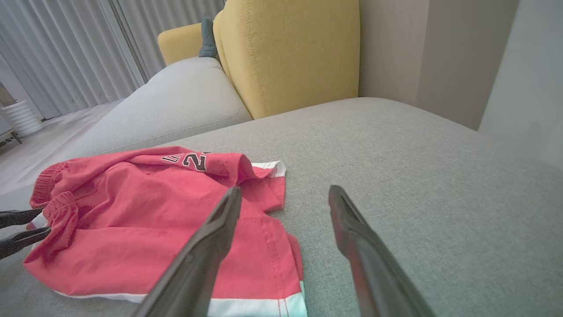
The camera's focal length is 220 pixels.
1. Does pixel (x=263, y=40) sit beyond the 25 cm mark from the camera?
Yes.
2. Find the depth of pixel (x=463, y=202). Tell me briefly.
Around 20 cm.
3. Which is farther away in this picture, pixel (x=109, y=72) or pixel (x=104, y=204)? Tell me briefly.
Looks like pixel (x=109, y=72).
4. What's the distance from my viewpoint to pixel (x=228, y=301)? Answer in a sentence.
That's 16 cm.
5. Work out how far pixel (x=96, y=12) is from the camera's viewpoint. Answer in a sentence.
Its depth is about 260 cm.
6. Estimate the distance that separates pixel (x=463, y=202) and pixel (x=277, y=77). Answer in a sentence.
That's roughly 47 cm.
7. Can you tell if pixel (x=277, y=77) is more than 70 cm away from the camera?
No.
